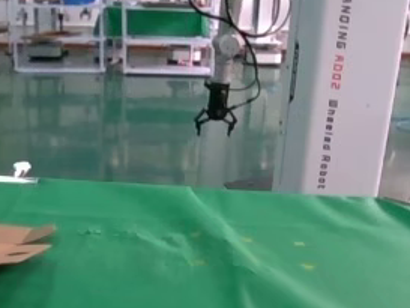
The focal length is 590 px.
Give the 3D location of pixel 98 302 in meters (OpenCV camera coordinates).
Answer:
(-0.099, 0.138, 0.531)

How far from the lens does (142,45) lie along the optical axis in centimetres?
614.5

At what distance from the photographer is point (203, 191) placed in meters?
0.844

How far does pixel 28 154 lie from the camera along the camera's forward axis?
3497 mm

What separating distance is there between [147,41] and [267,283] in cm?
540.3

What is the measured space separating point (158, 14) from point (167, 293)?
5.406m

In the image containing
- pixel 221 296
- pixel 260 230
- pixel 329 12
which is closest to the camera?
pixel 221 296

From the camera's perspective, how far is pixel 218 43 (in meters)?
2.334

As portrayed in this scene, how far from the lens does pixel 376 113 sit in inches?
68.40

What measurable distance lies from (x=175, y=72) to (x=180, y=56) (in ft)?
0.693

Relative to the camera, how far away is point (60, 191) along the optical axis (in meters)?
0.804

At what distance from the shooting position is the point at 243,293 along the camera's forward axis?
56.9 cm

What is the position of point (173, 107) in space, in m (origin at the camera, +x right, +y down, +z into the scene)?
(-0.274, -0.382, 5.000)

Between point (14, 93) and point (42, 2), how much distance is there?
1.295m

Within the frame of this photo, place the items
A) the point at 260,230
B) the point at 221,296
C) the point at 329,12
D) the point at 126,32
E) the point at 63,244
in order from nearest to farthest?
the point at 221,296
the point at 63,244
the point at 260,230
the point at 329,12
the point at 126,32

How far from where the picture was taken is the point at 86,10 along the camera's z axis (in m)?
6.069

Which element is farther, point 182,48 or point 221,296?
point 182,48

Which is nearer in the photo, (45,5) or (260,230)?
(260,230)

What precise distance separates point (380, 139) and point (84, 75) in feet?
14.994

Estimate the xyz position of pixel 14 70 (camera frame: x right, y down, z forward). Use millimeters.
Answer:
(-1933, -853, 5907)

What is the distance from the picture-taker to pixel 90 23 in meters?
6.103

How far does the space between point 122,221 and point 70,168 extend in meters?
2.676

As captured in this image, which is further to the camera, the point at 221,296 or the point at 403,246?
the point at 403,246
